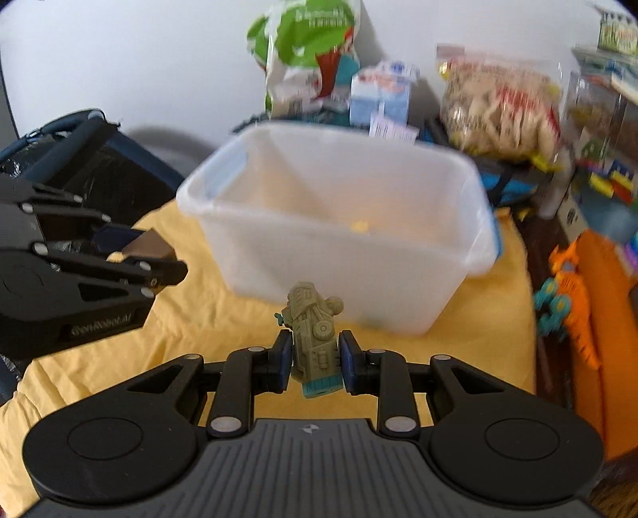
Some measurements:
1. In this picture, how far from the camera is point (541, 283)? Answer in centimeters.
35.5cm.
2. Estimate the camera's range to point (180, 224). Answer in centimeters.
40.8cm.
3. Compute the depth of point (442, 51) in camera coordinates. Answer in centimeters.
42.8cm.
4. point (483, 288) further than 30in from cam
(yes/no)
No.
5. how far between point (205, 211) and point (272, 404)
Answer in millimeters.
175mm.
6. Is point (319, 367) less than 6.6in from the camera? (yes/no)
Yes.
